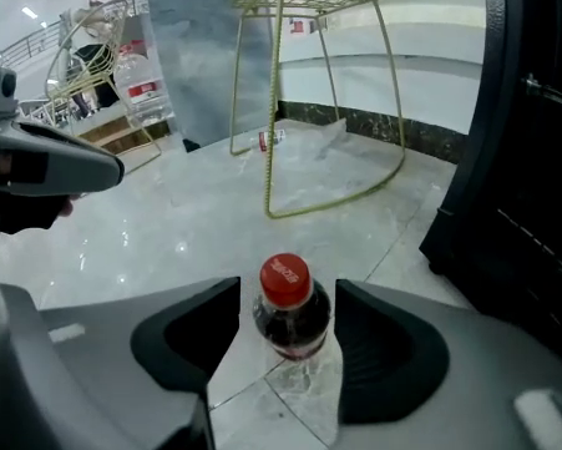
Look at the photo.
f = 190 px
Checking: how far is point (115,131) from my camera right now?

That's 101.3cm.

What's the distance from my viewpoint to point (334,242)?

Close to 31.8cm.

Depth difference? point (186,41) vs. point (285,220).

The gap is 9.1cm.

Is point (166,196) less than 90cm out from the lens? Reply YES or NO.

YES.

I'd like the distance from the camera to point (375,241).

Around 30.6cm.

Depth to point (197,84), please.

It's roughly 58.1cm from the lens.

